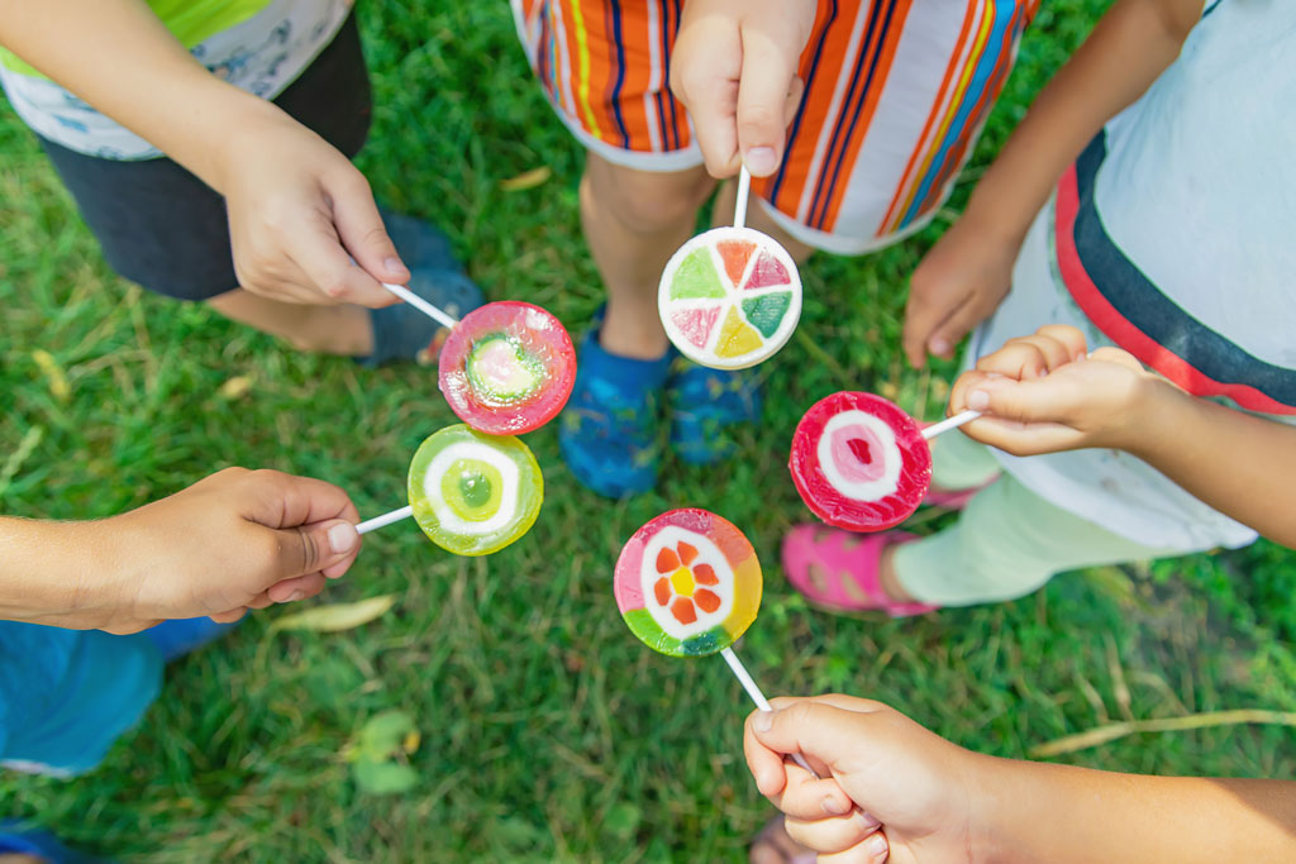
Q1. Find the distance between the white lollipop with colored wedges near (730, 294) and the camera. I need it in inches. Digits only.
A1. 13.2

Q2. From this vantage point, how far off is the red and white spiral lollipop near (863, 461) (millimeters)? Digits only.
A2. 366

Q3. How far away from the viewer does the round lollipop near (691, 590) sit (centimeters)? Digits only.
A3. 35.4

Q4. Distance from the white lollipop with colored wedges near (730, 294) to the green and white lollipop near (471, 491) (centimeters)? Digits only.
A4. 11.7

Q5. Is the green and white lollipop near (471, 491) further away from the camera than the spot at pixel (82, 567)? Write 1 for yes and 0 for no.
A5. 1

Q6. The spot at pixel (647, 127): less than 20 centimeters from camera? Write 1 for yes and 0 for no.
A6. 0

